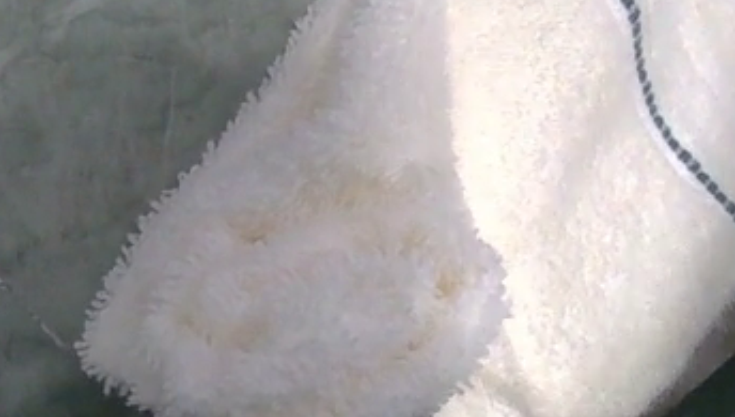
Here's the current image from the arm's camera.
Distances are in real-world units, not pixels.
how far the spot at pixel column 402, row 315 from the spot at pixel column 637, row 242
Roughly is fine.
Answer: 0.07 m.
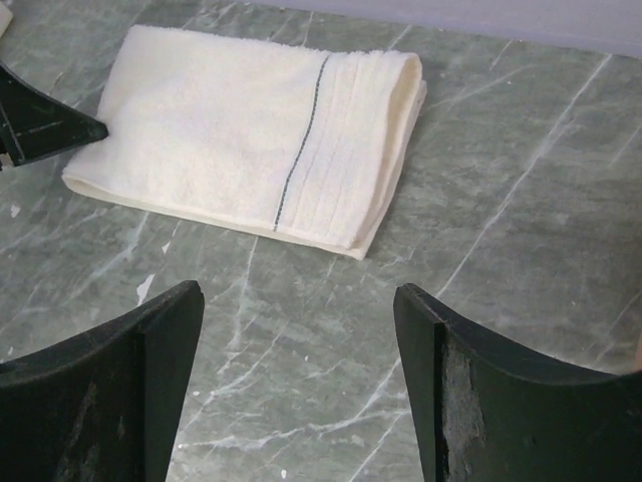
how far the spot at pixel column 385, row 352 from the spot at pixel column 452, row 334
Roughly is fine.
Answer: 0.21 m.
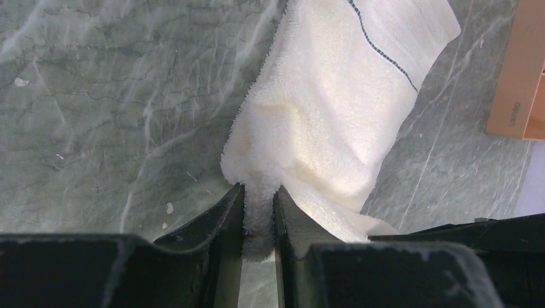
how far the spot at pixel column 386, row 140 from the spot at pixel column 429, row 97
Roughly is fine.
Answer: 0.11 m.
